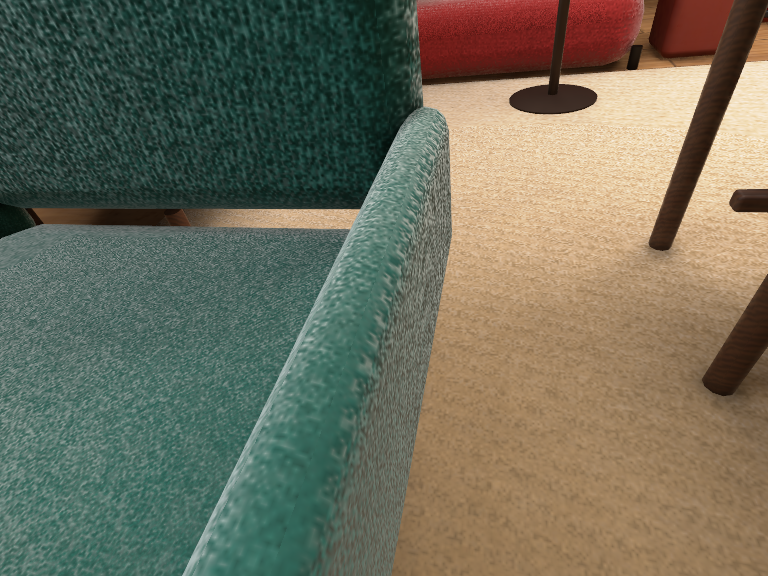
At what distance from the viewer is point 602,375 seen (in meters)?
0.940

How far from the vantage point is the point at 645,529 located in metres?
0.709

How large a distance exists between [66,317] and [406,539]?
665 millimetres

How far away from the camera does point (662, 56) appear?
2.513 m

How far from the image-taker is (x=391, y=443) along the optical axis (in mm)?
330

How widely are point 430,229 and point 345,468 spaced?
0.302m

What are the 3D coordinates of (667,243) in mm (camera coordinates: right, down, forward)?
(822, -129, 1204)

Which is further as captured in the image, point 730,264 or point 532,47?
point 532,47

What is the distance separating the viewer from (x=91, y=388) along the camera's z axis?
500 millimetres

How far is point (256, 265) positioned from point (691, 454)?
34.25 inches

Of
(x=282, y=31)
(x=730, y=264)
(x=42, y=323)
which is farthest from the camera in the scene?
(x=730, y=264)

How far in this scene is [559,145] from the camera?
1807mm

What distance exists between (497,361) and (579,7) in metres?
2.298

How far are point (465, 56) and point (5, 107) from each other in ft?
8.083

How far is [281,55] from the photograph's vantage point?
53.3 cm

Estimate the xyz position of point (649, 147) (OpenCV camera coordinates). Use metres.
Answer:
(1.081, -0.572, 1.689)

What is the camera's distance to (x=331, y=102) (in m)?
0.559

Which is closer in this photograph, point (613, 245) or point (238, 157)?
point (238, 157)

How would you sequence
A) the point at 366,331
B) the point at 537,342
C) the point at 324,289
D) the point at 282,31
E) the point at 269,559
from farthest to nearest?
the point at 537,342
the point at 282,31
the point at 324,289
the point at 366,331
the point at 269,559

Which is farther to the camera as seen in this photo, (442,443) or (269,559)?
(442,443)

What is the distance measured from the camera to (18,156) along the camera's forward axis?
2.472 ft

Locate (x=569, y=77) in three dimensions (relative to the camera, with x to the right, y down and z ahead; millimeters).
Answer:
(1088, -1234, 2433)

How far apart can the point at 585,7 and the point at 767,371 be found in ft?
7.328
